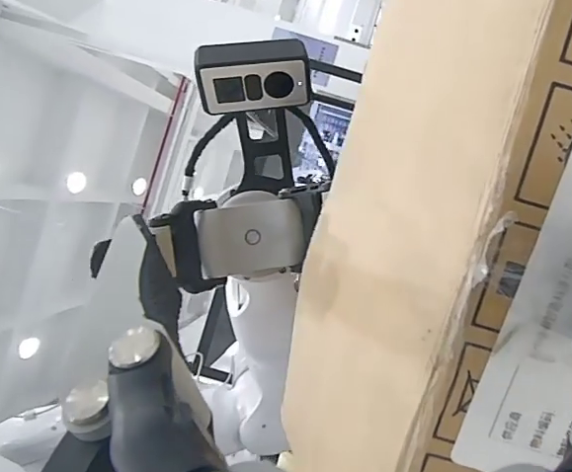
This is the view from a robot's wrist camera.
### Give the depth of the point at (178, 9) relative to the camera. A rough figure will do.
398 cm

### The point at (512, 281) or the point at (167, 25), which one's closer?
The point at (512, 281)

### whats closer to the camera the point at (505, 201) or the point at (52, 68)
The point at (505, 201)

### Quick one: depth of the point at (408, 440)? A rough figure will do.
14 cm

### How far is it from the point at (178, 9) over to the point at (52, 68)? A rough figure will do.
135 cm

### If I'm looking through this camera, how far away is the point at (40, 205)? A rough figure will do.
499 cm

